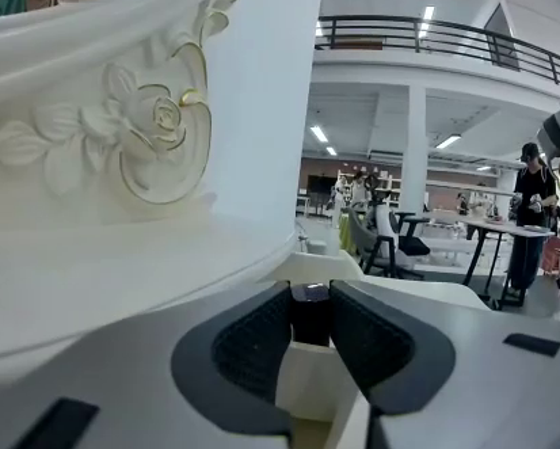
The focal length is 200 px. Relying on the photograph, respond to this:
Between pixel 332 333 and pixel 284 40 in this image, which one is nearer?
pixel 332 333

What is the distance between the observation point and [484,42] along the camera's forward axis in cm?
128.5

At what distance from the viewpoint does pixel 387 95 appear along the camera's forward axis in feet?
7.211

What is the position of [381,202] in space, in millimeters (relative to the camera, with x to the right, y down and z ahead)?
(779, -148, 1445)

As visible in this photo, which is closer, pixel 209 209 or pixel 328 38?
pixel 209 209

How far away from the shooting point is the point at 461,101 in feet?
5.741

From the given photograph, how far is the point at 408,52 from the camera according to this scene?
5.315 feet

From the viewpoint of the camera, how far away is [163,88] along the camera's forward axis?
15.8 cm

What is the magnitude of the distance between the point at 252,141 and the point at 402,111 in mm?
3390

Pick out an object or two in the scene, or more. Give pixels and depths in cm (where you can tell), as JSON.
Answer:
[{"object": "person", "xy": [530, 198]}, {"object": "carved rose", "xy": [164, 121], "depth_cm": 16.9}, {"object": "small dark tube", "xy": [308, 315], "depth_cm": 10.8}, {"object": "table", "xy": [499, 232]}]

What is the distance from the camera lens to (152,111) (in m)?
0.156

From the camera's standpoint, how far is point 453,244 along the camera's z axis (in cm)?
218.0

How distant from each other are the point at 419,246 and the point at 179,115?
2.088 metres

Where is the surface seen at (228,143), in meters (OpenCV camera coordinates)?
(-0.083, -0.123, 0.300)

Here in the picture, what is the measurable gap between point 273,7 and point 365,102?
3064 millimetres

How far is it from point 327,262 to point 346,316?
0.130 meters

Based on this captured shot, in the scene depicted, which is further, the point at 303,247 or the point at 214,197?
the point at 303,247

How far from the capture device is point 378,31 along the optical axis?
1901 mm
